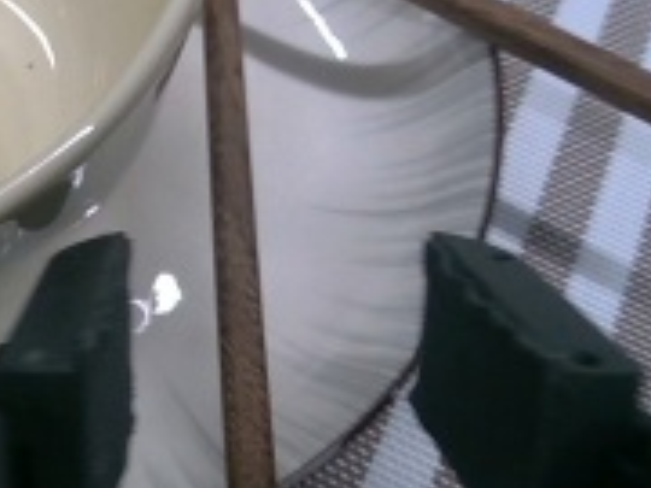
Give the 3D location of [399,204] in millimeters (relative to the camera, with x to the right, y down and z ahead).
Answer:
(13, -7, 149)

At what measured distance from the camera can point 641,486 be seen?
0.07 metres

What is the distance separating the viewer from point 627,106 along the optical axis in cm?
14.3

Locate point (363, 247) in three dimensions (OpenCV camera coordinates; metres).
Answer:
(0.006, 0.001, 0.147)

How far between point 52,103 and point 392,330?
0.08 meters

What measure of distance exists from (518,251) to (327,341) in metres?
0.05

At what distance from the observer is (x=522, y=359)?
7.9cm

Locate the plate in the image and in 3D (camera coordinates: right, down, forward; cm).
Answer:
[345,200], at (0.3, -0.8, 15.4)

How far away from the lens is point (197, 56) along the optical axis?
16.3 cm

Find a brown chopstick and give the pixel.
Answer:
[233,272]

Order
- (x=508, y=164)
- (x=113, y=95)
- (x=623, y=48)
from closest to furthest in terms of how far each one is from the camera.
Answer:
(x=113, y=95) → (x=508, y=164) → (x=623, y=48)

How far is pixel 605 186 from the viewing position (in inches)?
7.17

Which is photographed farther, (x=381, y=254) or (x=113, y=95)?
(x=381, y=254)

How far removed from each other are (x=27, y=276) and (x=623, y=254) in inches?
4.81

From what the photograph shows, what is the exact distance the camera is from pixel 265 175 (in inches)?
6.13

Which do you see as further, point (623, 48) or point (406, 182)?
point (623, 48)

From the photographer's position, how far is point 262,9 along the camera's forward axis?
6.74 inches

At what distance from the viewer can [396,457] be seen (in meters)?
0.15

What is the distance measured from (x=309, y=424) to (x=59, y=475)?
0.06 m
